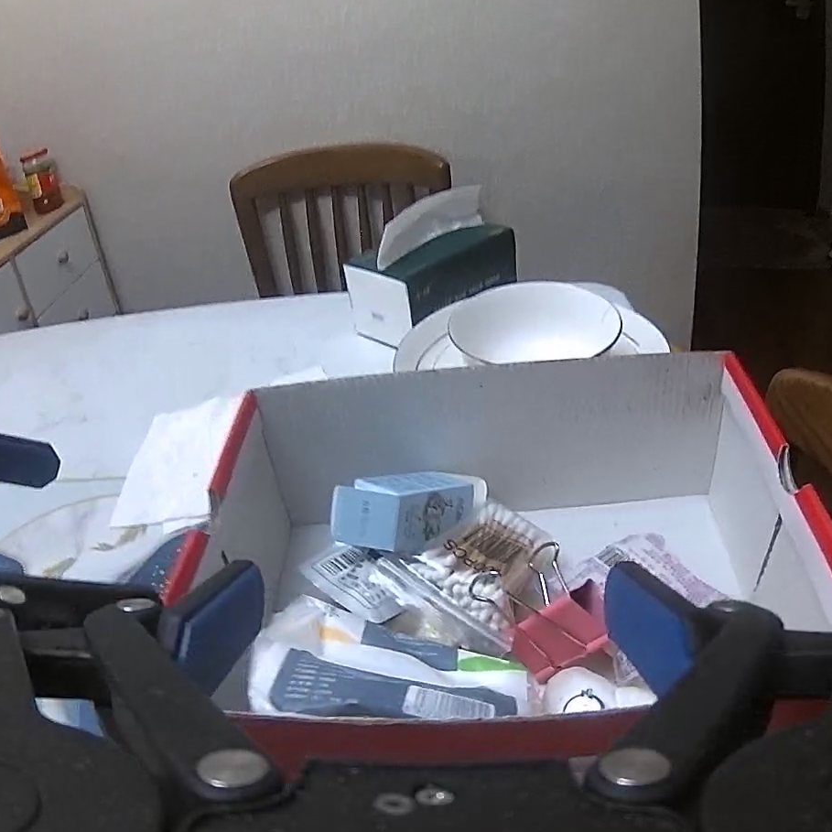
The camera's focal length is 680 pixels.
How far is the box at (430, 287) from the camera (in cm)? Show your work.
Actual span ≈ 16.3 cm
Edges: (351, 306), (515, 267)
Span in pixels = sqrt((515 - 351)^2 + (306 - 267)^2) = 169 px
Depth = focal length * actual span / span in pixels = 680 * 16.3 / 169 = 65.6 cm
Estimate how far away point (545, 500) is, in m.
0.424
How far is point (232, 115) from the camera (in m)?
1.212
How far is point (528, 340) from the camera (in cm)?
48.2
